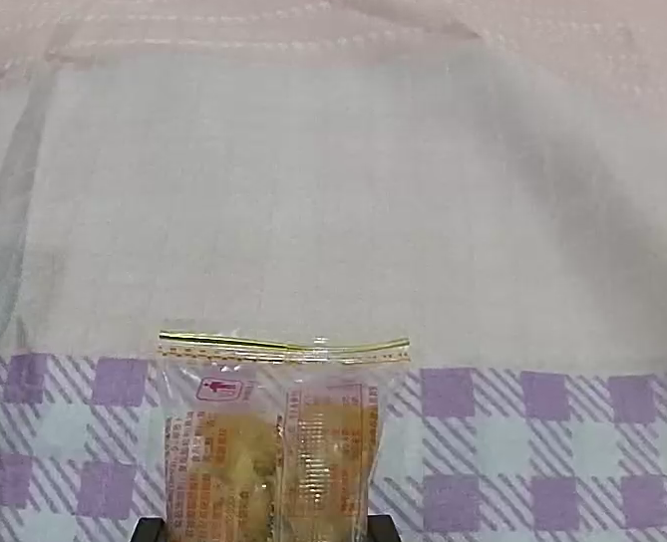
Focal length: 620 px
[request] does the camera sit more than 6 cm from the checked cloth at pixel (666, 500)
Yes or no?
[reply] yes
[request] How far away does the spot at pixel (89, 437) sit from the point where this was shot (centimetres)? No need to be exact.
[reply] Its depth is about 12 cm.
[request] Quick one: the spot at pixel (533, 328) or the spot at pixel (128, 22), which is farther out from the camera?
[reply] It would be the spot at pixel (128, 22).
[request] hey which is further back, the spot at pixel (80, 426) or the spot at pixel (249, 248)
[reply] That's the spot at pixel (249, 248).
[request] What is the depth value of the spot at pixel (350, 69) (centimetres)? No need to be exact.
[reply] It's roughly 20 cm from the lens.
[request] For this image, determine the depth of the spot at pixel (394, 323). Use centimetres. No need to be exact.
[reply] The depth is 14 cm.
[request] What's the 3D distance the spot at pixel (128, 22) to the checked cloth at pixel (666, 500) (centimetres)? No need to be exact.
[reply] About 23 cm, straight-line.
